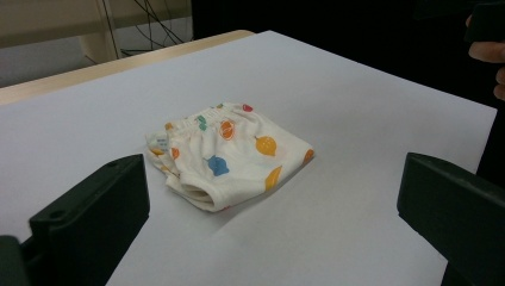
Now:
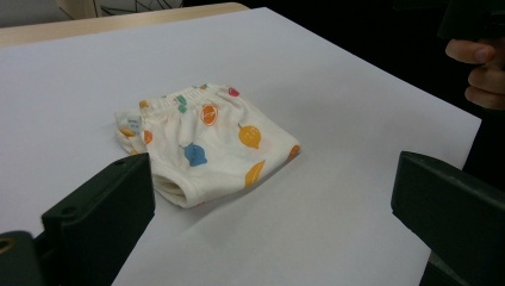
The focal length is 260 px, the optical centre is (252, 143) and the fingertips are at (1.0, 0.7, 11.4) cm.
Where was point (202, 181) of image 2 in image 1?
[226, 187]
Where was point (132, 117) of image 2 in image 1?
[161, 136]
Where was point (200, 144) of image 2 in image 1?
[222, 156]
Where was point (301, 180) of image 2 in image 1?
[318, 181]
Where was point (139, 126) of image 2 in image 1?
[167, 144]
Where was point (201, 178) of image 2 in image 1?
[225, 184]
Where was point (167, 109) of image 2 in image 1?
[189, 128]
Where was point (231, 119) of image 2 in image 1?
[247, 132]
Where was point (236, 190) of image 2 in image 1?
[258, 193]
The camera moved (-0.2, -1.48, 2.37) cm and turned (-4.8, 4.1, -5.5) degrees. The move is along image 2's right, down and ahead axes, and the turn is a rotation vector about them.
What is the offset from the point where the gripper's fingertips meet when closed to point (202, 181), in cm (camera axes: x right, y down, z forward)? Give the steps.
In image 1: (226, 187)
Lens distortion: small
Corrected for the turn = (226, 187) rotated by (4.8, -4.1, 5.5) degrees = (204, 162)
Shift in y = 162 − 181 = -19 px
Pixels from centre = 162 − 143 = 19 px
Depth = (focal length × move down − pixels from centre × move ahead) ÷ shift = (260 × (-1.48) − 19 × 2.37) ÷ (-19) = (-384.8 − 45.03) ÷ (-19) = -429.83 ÷ (-19) = 22.6 cm
Right of the camera = (x − centre x) × depth ÷ focal length = (202 − 252) × 22.6 ÷ 260 = -4.3 cm
Down from the camera = (y − centre y) × depth ÷ focal length = (181 − 143) × 22.6 ÷ 260 = 3.3 cm
Offset = (right, down, depth) − fingertips = (-4.3, 3.3, 22.6) − (1.0, 0.7, 11.4) = (-5.3, 2.6, 11.2) cm
If I closed now, would that point be between the fingertips? no
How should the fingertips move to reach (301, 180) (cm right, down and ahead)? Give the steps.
In image 1: (318, 181)
Lens distortion: small
Corrected for the turn = (318, 181) rotated by (4.8, -4.1, 5.5) degrees = (295, 164)
Shift in y = 164 − 180 = -16 px
Pixels from centre = 164 − 143 = 21 px
Depth = (focal length × move down − pixels from centre × move ahead) ÷ shift = (260 × (-1.48) − 21 × 2.37) ÷ (-16) = (-384.8 − 49.77) ÷ (-16) = -434.57 ÷ (-16) = 27.2 cm
Right of the camera = (x − centre x) × depth ÷ focal length = (301 − 252) × 27.2 ÷ 260 = 5.1 cm
Down from the camera = (y − centre y) × depth ÷ focal length = (180 − 143) × 27.2 ÷ 260 = 3.9 cm
Offset = (right, down, depth) − fingertips = (5.1, 3.9, 27.2) − (1.0, 0.7, 11.4) = (4.1, 3.2, 15.8) cm
If I closed now, would that point be between the fingertips? no
